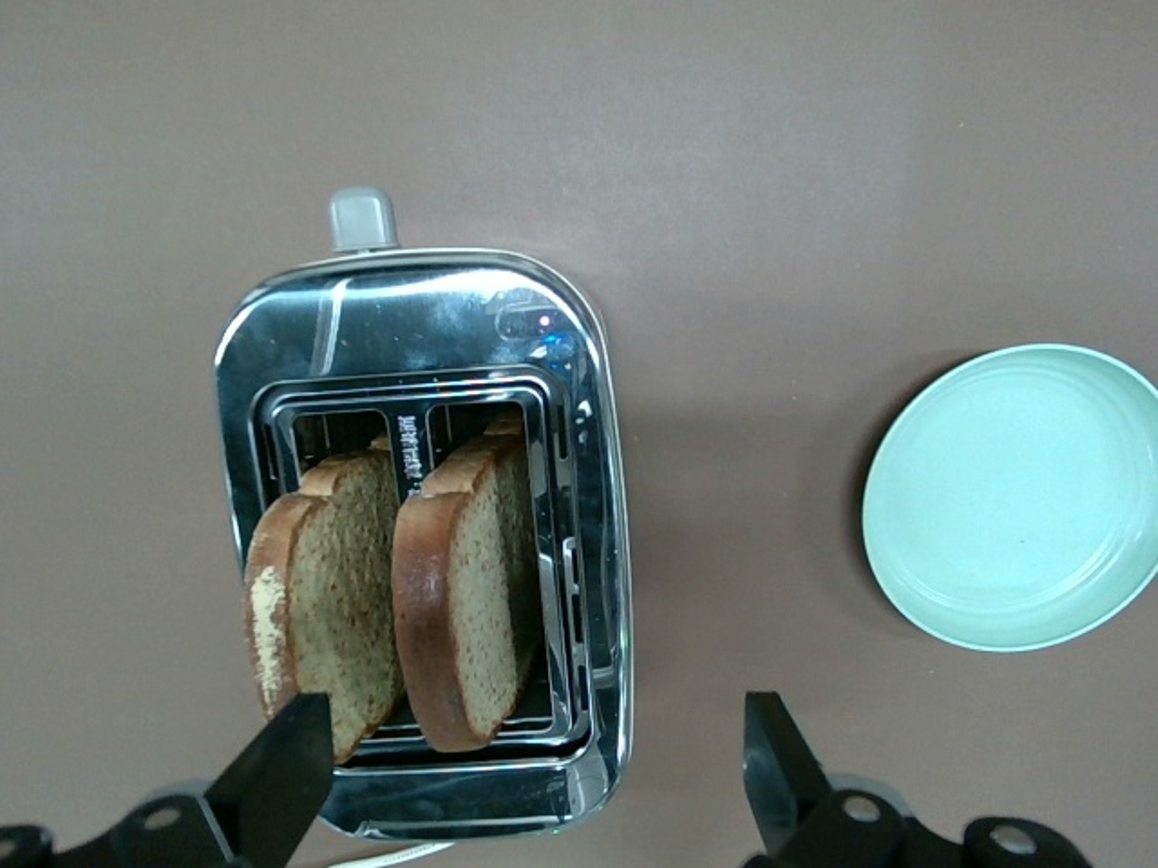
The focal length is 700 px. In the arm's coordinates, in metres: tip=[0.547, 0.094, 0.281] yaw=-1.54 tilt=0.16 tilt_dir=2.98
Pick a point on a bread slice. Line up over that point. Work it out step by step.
Bread slice: at (467, 613)
Where the gripper would land: (566, 534)
Gap right in the image ≈ -0.033 m
Gap up in the image ≈ -0.017 m
Image right, in the arm's axes = (cos(yaw), sin(yaw)) = (cos(-1.54), sin(-1.54)) = (0.031, -1.000)
Image up, in the arm's axes = (-sin(yaw), cos(yaw)) = (1.000, 0.031)
Move = gap right × image right + gap up × image up = -0.033 × (0.031, -1.000) + (-0.017) × (1.000, 0.031) = (-0.018, 0.032) m
Goal = tip + move = (0.547, 0.094) + (-0.018, 0.032) = (0.529, 0.126) m
Length of the move = √((-0.018)² + 0.032²) = 0.037 m
Lined up already (within 0.02 m)? 0.037 ≥ 0.02, so no
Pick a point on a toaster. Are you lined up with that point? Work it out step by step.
Toaster: at (371, 342)
Where the gripper would land: (566, 534)
Gap right in the image ≈ -0.068 m
Gap up in the image ≈ 0.075 m
Image right, in the arm's axes = (cos(yaw), sin(yaw)) = (cos(-1.54), sin(-1.54)) = (0.031, -1.000)
Image up, in the arm's axes = (-sin(yaw), cos(yaw)) = (1.000, 0.031)
Move = gap right × image right + gap up × image up = -0.068 × (0.031, -1.000) + 0.075 × (1.000, 0.031) = (0.073, 0.070) m
Goal = tip + move = (0.547, 0.094) + (0.073, 0.070) = (0.620, 0.164) m
Length of the move = √(0.073² + 0.070²) = 0.101 m
Lined up (within 0.02 m)? 0.101 ≥ 0.02, so no
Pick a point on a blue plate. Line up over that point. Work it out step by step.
Blue plate: at (1010, 492)
Where the gripper would land: (566, 534)
Gap right in the image ≈ 0.275 m
Gap up in the image ≈ -0.044 m (as if seen from straight overhead; perspective puts the point's pixel above the landing spot)
Image right, in the arm's axes = (cos(yaw), sin(yaw)) = (cos(-1.54), sin(-1.54)) = (0.031, -1.000)
Image up, in the arm's axes = (-sin(yaw), cos(yaw)) = (1.000, 0.031)
Move = gap right × image right + gap up × image up = 0.275 × (0.031, -1.000) + (-0.044) × (1.000, 0.031) = (-0.035, -0.276) m
Goal = tip + move = (0.547, 0.094) + (-0.035, -0.276) = (0.512, -0.182) m
Length of the move = √((-0.035)² + (-0.276)²) = 0.278 m
Lined up already (within 0.02 m)? 0.278 ≥ 0.02, so no
